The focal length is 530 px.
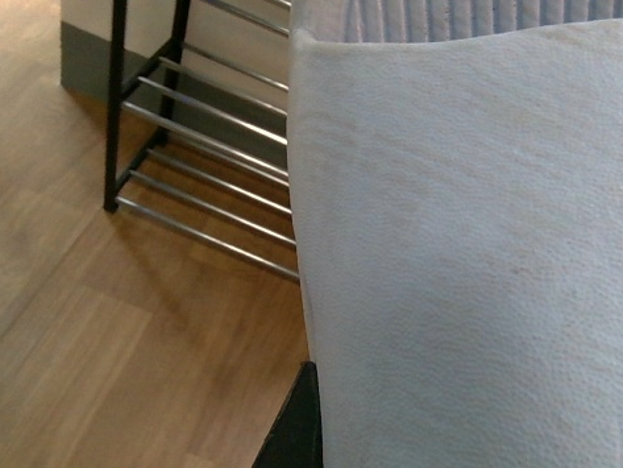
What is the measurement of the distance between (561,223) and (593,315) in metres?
0.012

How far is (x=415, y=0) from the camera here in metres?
0.096

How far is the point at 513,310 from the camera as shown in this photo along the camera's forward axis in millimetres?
63

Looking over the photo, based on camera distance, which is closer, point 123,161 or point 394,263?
point 394,263

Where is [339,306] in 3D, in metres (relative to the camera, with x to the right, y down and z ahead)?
(0.004, 0.010, 0.072)

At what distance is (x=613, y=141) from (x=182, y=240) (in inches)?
26.67

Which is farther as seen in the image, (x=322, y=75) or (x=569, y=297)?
(x=322, y=75)

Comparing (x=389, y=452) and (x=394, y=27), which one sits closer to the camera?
(x=389, y=452)

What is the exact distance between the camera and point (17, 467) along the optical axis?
48.5 cm

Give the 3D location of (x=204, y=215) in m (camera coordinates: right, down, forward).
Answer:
(-0.152, -0.026, 0.746)

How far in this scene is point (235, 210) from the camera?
0.770 metres

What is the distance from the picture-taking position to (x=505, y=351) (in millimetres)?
62

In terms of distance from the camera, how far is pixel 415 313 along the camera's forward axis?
6.6 centimetres

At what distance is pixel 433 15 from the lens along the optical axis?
9.7cm

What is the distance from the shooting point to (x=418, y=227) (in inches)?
2.69
